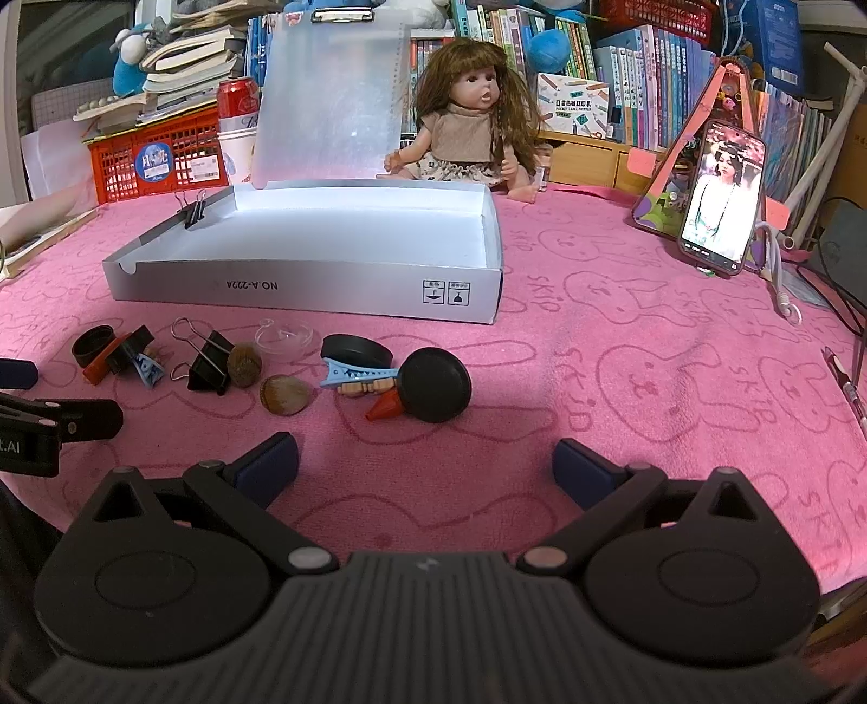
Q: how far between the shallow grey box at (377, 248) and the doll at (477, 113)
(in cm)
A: 29.8 centimeters
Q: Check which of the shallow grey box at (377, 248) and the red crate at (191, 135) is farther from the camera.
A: The red crate
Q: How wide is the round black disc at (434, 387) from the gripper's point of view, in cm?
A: 3.2 centimeters
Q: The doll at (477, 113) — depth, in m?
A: 0.477 meters
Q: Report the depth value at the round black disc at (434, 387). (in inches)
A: 6.8 inches
